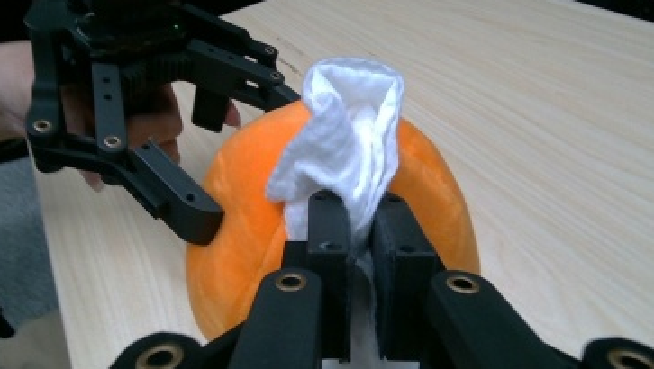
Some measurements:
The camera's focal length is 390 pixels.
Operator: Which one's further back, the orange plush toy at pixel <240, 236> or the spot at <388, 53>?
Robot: The spot at <388, 53>
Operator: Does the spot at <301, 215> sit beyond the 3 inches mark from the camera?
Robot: Yes
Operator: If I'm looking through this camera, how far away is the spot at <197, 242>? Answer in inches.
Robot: 5.4 inches
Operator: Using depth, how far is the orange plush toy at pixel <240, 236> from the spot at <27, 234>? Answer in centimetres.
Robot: 137.9 centimetres
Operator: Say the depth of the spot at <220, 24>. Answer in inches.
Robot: 8.0 inches
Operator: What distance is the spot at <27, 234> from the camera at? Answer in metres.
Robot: 1.156 metres
